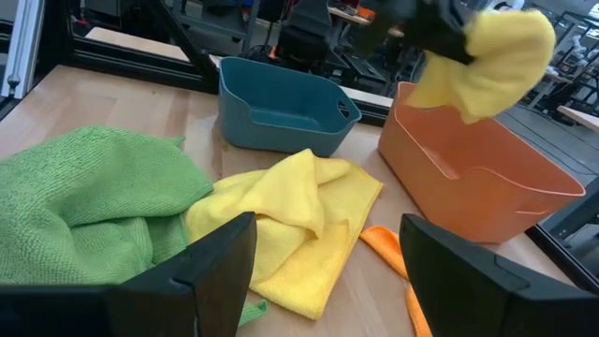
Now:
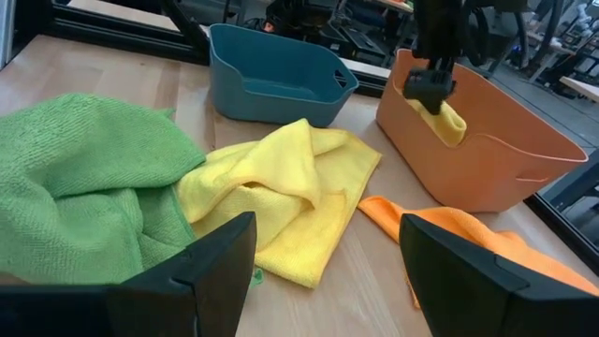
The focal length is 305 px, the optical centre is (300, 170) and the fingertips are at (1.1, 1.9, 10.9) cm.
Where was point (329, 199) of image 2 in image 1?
[332, 229]
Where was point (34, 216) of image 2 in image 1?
[52, 247]
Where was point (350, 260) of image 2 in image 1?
[352, 290]
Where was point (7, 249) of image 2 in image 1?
[27, 280]
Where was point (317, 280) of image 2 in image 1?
[321, 312]
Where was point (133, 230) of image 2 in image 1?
[143, 260]
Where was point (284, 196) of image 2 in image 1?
[289, 226]
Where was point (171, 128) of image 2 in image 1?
[181, 158]
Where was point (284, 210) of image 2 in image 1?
[288, 241]
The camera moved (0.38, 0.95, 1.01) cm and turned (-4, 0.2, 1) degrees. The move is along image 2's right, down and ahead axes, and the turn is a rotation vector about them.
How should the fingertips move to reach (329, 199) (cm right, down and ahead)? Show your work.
In image 1: (332, 229)
Lens distortion: small
Corrected for the turn = (332, 229) rotated by (4, -0.2, -1) degrees = (331, 207)
Parallax in y = 207 - 199 = 8 px, too small to triangulate
Depth by eye: about 32.0 cm
Right of the camera = (x - centre x) * depth / focal length = (329 - 300) * 32.0 / 305 = 3.0 cm
Down from the camera = (y - centre y) * depth / focal length = (199 - 170) * 32.0 / 305 = 3.0 cm
Offset = (right, down, depth) - fingertips = (3.0, 3.0, 32.0) - (1.1, 1.9, 10.9) = (1.9, 1.1, 21.1) cm
Would closing now pinch that exact spot? no
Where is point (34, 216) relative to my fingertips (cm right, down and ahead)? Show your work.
In image 1: (52, 247)
Lens distortion: small
Corrected for the turn = (52, 247) rotated by (4, -0.2, -1) degrees = (55, 229)
Parallax in x = 55 - 34 = 21 px
Pixels from centre = 55 - 300 = -245 px
Depth = (focal length * move right - pixels from centre * move ahead) / parallax = (305 * 0.38 - (-245) * 1.01) / 21 = (115.9 - (-247.45)) / 21 = 363.35 / 21 = 17.3 cm
Right of the camera: about -15.4 cm
Down from the camera: about 2.7 cm
Offset = (right, down, depth) - fingertips = (-15.4, 2.7, 17.3) - (1.1, 1.9, 10.9) = (-16.5, 0.8, 6.4) cm
Would closing now pinch that exact spot? no
